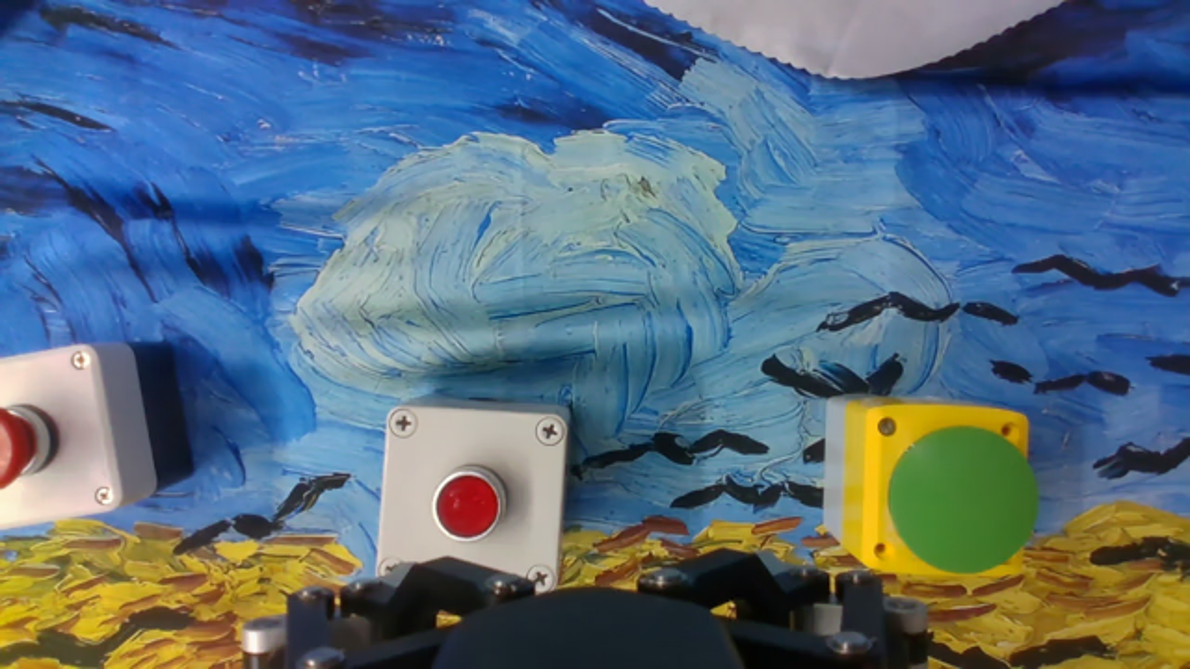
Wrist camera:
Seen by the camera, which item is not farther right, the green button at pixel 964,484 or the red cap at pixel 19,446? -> The red cap
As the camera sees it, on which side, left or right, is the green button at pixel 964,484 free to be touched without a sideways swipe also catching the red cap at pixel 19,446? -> Right
